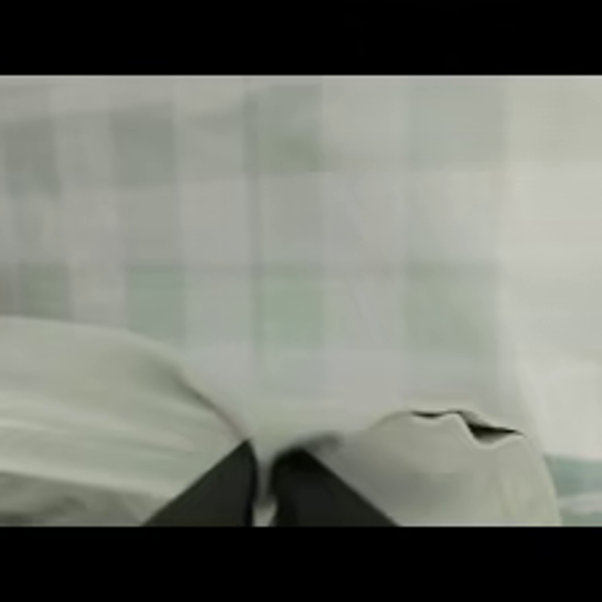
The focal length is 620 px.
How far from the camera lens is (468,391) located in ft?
0.970

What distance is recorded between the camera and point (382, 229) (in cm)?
29.9

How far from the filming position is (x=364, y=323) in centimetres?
31.2

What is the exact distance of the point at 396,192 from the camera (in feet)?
0.959

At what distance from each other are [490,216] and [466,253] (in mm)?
20

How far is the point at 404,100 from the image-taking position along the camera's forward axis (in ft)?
0.922

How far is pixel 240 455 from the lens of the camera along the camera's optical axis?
0.572 feet

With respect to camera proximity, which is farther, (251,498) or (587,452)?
(587,452)

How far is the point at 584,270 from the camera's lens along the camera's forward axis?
264 mm

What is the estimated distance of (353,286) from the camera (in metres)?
0.310

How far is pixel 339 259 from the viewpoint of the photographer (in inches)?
12.25

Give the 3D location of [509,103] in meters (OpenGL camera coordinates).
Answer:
(0.105, 0.098, -0.262)

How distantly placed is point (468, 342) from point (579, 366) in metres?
0.047

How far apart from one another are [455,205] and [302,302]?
0.296 ft

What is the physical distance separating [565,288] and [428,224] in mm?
66

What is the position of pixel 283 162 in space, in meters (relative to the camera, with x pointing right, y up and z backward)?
(0.011, 0.087, -0.312)

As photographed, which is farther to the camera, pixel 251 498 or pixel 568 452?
pixel 568 452

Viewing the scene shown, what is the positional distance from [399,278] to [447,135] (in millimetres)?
68

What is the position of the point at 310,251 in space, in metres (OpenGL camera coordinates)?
(0.025, 0.043, -0.317)
